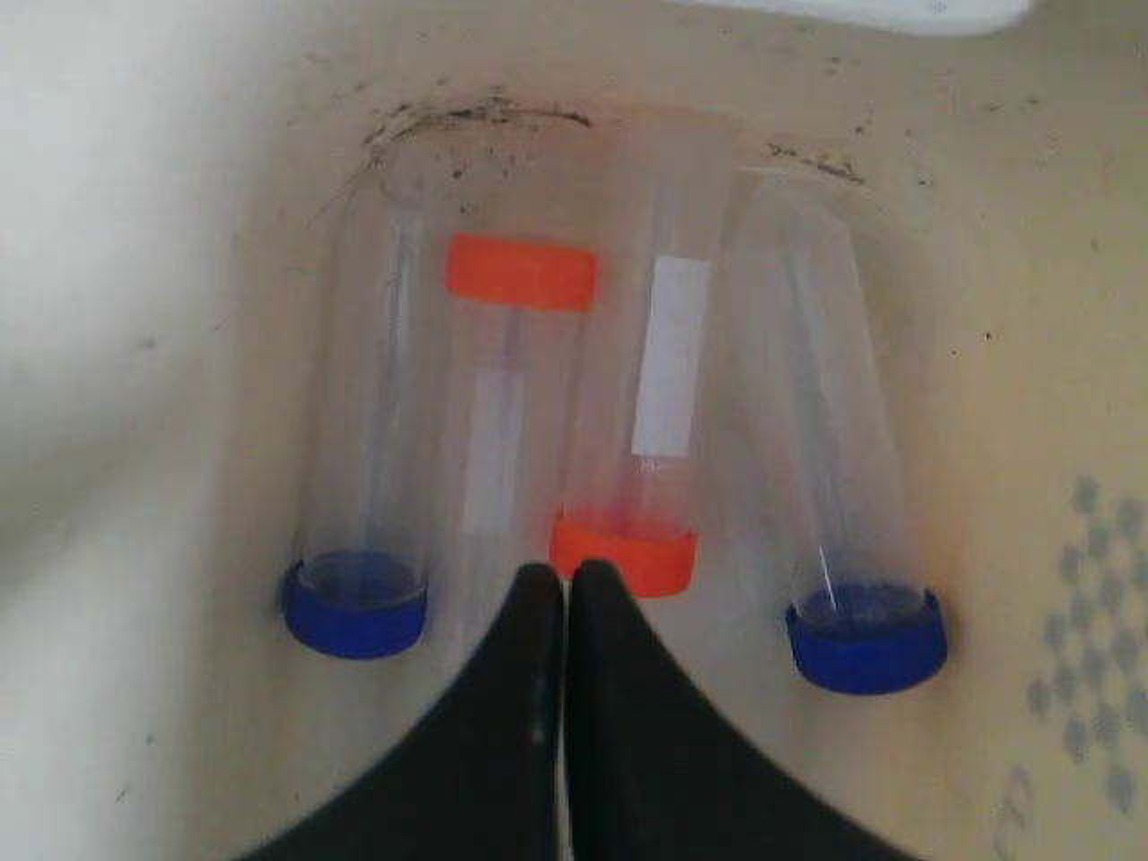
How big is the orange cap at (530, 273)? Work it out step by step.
True span ≈ 3.4 cm
Edge pixels: (449, 262), (594, 283)
Span in pixels = sqrt((594 - 449)^2 + (283 - 262)^2) = 147 px
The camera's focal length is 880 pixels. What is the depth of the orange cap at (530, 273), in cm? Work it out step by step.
Depth = focal length * true span / span in pixels = 880 * 3.4 / 147 = 20.4 cm
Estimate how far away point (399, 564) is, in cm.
22.6
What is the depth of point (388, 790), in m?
0.067
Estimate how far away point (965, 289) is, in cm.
20.0
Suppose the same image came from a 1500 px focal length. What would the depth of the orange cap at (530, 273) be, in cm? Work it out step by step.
Depth = focal length * true span / span in pixels = 1500 * 3.4 / 147 = 34.7 cm
